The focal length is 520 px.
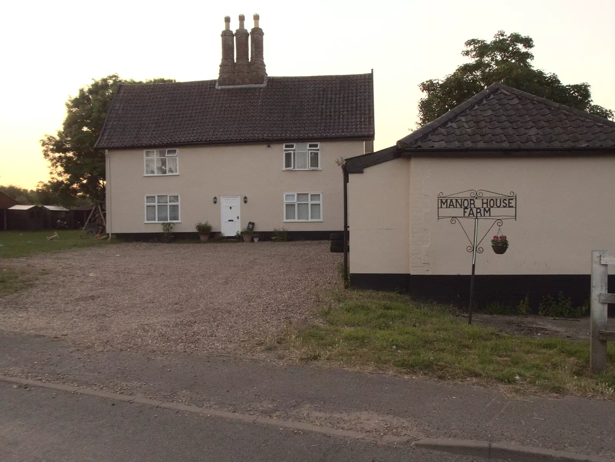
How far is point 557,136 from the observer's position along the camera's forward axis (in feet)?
34.6

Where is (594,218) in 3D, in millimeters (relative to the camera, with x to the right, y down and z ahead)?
(5726, -257, 10375)

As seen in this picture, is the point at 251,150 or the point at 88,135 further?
the point at 88,135

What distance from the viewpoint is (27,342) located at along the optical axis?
24.5 feet

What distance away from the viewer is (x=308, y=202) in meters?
25.1

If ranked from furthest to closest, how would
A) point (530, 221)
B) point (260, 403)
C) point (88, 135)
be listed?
point (88, 135) > point (530, 221) > point (260, 403)

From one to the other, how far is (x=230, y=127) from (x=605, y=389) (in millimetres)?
22423

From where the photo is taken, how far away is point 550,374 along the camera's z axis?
6039 millimetres

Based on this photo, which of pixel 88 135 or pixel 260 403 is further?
pixel 88 135

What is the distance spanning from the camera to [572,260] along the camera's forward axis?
10.4 m

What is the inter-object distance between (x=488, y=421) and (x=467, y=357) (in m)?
1.92

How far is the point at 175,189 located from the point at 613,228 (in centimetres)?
2024

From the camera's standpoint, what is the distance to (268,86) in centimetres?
2767

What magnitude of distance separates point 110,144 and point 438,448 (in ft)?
82.9

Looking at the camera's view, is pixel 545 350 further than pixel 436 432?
Yes

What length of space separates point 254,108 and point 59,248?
11.4m

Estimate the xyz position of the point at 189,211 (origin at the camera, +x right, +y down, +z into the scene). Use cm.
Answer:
(-589, -95, 2588)

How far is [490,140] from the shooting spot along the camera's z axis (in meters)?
10.5

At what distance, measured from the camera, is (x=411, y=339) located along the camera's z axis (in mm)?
7359

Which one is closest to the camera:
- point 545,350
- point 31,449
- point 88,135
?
point 31,449

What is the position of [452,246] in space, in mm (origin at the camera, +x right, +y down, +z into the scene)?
(2939, 315, 10516)

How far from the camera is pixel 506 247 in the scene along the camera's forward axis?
9227mm

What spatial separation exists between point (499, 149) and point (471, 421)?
270 inches
